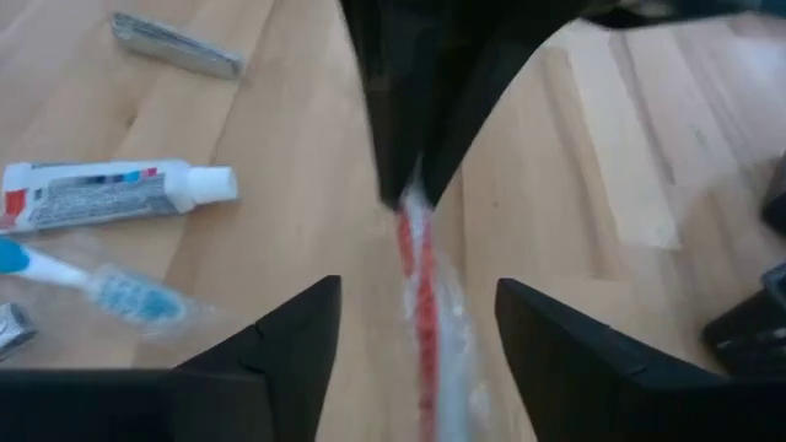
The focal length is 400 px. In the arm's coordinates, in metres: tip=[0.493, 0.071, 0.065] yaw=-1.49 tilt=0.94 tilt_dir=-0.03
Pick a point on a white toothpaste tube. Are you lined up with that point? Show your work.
White toothpaste tube: pixel (58, 194)
Going straight down, the gripper lands at: (387, 360)
Error right in the image ≈ -0.149 m
Error up in the image ≈ 0.062 m
Image right, in the arm's axes = (cos(yaw), sin(yaw)) = (cos(-1.49), sin(-1.49)) = (0.081, -0.997)
Image up, in the arm's axes = (-sin(yaw), cos(yaw)) = (0.997, 0.081)
Move = error right × image right + error up × image up = -0.149 × (0.081, -0.997) + 0.062 × (0.997, 0.081) = (0.050, 0.154) m
Target = tip + move = (0.493, 0.071) + (0.050, 0.154) = (0.543, 0.225) m
Distance to move = √(0.050² + 0.154²) = 0.162 m
Lined up (within 0.02 m)? 0.162 ≥ 0.02, so no
